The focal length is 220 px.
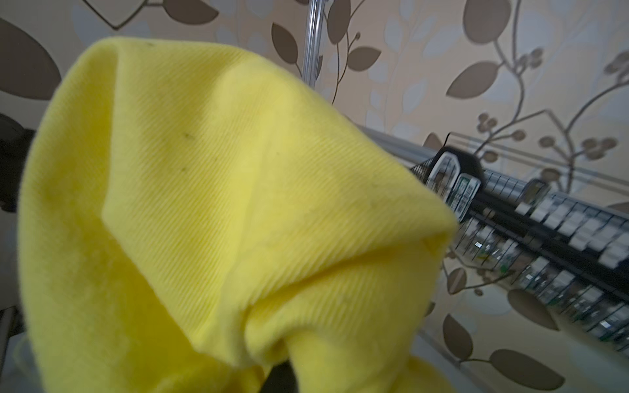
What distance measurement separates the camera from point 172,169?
0.072m

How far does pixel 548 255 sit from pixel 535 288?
0.171ft

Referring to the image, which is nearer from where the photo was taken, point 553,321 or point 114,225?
point 114,225

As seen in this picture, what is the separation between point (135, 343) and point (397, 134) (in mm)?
514

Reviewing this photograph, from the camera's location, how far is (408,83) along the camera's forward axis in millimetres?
463

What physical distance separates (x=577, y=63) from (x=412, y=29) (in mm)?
258

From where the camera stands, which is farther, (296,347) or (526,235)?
(526,235)

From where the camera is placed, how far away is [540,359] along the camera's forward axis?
42.9 cm

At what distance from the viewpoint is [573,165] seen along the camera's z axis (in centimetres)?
30.9

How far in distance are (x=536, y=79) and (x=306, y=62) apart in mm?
541

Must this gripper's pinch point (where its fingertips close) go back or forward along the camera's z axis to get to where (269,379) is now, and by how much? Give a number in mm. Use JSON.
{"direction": "back", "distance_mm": 36}

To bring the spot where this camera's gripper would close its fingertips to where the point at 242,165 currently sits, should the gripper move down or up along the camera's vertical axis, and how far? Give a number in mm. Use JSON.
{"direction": "up", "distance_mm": 59}

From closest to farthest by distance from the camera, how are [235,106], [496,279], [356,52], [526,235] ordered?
1. [235,106]
2. [526,235]
3. [496,279]
4. [356,52]

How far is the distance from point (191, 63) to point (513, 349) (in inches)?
26.89

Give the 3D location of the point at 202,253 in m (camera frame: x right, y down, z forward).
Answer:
(-0.038, 0.018, 0.070)

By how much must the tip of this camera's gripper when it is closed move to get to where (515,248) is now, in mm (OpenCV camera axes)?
(273, 24, 213)

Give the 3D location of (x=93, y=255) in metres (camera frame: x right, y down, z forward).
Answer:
(-0.078, 0.020, 0.075)

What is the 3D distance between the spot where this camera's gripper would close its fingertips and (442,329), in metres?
0.618

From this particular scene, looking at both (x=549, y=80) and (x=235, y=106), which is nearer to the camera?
(x=235, y=106)

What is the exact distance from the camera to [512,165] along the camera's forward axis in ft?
1.176

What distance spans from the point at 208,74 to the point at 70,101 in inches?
1.75

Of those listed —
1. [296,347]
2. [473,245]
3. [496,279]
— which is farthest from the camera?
[496,279]

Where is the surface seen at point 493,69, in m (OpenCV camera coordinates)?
(0.281, -0.187, 0.358)

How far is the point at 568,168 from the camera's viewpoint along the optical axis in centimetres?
31.3

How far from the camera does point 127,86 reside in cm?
7.1

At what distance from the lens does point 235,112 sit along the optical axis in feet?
0.255

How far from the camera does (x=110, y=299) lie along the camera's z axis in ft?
0.244
